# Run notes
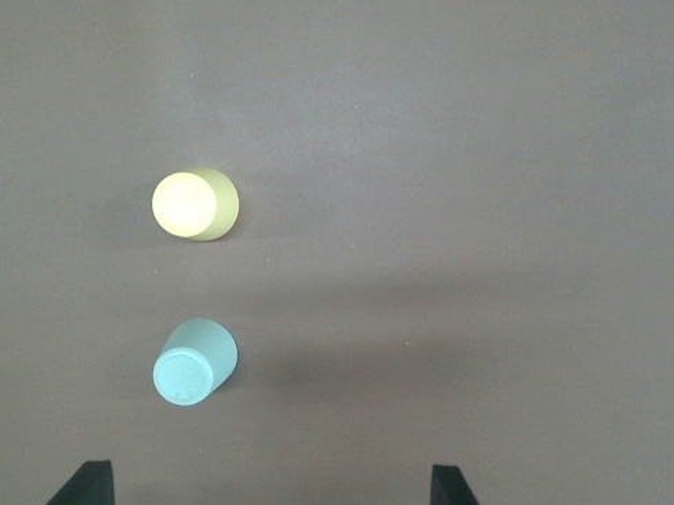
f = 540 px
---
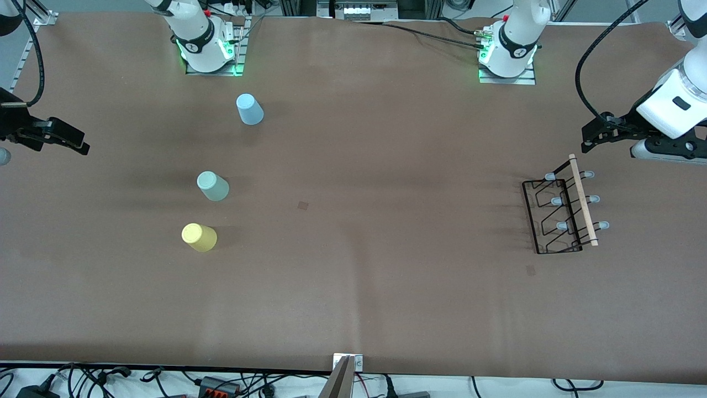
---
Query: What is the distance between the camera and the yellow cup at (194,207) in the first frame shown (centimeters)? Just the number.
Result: 47.1
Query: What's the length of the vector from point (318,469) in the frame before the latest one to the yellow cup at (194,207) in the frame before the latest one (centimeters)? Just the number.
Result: 31.9
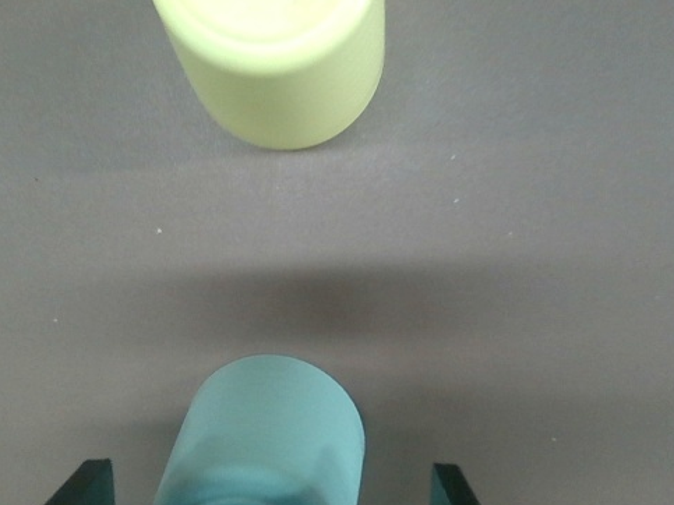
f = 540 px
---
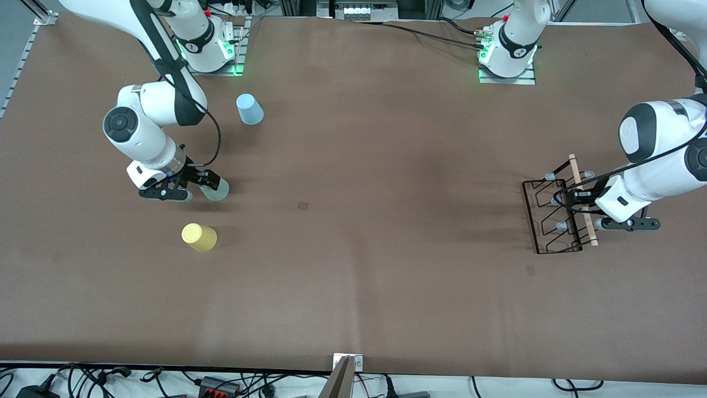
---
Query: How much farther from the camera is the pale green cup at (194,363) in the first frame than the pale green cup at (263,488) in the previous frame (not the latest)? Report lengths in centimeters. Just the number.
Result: 34.3
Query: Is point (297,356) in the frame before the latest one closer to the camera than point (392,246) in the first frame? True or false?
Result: True.
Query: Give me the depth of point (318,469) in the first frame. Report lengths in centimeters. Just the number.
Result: 58.4
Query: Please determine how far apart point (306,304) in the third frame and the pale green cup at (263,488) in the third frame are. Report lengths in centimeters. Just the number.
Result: 8.9
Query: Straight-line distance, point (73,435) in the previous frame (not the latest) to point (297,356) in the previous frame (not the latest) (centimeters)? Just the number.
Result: 10.2
